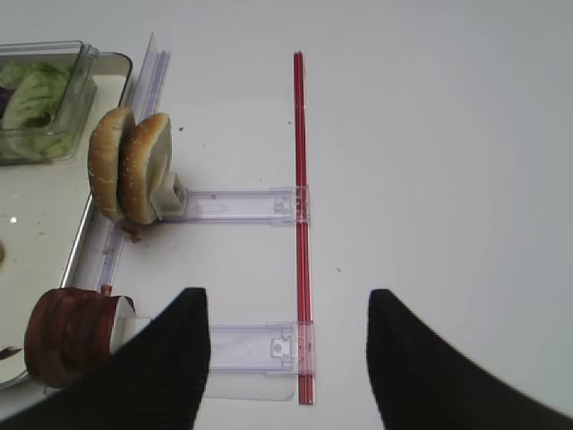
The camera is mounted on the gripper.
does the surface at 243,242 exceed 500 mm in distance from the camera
Nope.
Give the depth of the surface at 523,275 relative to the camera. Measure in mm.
It's about 360 mm away.
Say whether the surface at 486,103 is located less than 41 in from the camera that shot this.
Yep.
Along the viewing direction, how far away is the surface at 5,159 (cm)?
43.2 cm.
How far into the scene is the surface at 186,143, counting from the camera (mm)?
Around 452 mm.
